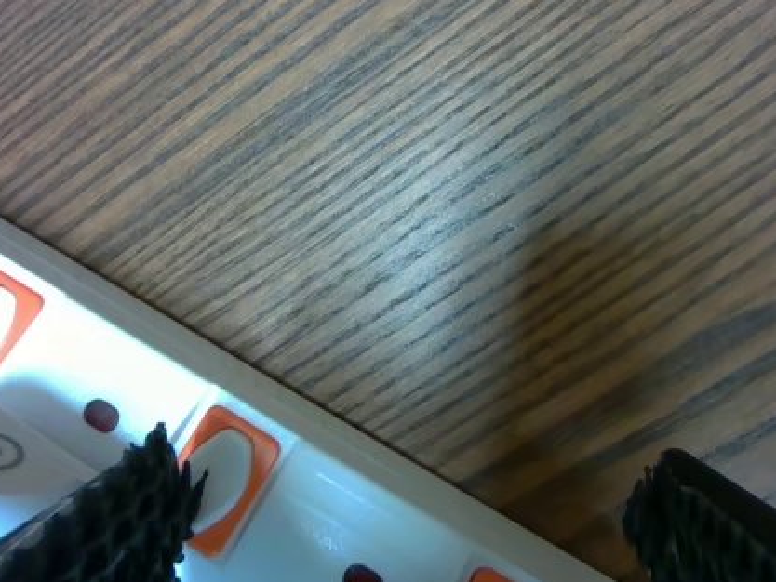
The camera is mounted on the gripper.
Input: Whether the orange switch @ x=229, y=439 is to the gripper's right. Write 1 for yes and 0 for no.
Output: 0
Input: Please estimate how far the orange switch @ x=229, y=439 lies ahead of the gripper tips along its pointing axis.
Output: 1.0 cm
